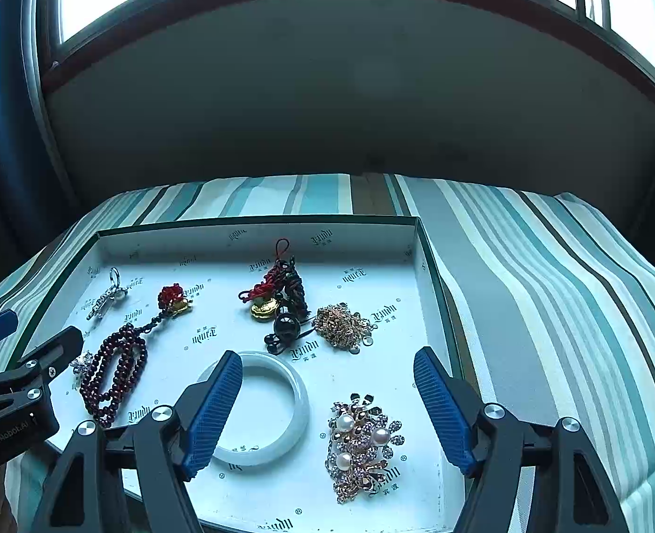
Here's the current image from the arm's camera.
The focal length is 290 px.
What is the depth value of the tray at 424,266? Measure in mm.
roughly 196mm
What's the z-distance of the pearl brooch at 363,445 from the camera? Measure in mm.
roughly 115mm
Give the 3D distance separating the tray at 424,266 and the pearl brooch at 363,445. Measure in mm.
roughly 126mm
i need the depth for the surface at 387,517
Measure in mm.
roughly 96mm
